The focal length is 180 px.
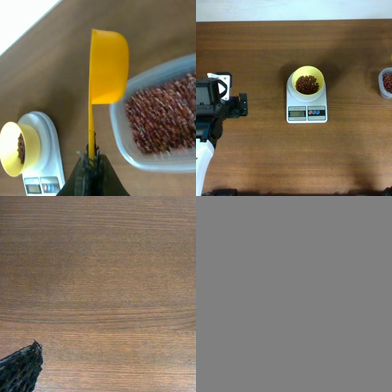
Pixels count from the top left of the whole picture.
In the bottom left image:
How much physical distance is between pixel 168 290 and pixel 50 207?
25.7 centimetres

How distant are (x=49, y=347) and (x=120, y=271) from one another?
0.515 feet

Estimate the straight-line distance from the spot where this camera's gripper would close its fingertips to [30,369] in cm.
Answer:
4.7

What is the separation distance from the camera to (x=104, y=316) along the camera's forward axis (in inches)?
10.67

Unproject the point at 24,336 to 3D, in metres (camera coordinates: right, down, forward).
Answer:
(-0.108, 0.064, 0.284)

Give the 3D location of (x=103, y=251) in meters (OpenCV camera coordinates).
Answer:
(0.011, -0.071, 0.298)

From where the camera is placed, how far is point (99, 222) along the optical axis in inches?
12.32

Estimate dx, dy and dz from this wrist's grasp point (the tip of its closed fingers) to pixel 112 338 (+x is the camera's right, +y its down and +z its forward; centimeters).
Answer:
(0.7, 3.2, 16.7)

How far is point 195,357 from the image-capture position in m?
0.234

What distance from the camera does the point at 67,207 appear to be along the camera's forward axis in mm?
331

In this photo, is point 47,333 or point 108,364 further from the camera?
point 47,333

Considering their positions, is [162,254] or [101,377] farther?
[162,254]

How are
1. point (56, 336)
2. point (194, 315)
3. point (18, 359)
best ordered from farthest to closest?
point (56, 336) → point (194, 315) → point (18, 359)

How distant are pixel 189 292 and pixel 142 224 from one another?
0.141 metres

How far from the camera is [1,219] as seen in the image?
1.134ft

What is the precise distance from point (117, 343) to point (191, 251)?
0.629 ft

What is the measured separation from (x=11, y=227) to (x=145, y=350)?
308 millimetres

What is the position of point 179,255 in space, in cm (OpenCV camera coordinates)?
(13.4, -6.4, 27.4)

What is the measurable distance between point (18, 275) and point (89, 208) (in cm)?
16.8

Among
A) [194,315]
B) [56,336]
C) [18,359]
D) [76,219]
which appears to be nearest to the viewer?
[18,359]

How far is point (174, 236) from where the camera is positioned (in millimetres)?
284

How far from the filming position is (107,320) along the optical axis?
26.9cm

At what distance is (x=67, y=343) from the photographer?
0.271 meters

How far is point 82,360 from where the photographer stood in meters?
0.261

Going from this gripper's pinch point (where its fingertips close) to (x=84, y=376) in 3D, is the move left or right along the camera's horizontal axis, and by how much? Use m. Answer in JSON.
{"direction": "left", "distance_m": 0.033}

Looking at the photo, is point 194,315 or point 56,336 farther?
point 56,336

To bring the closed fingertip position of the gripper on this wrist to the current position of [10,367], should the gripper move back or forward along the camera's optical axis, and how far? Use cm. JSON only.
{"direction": "back", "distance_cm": 1.7}
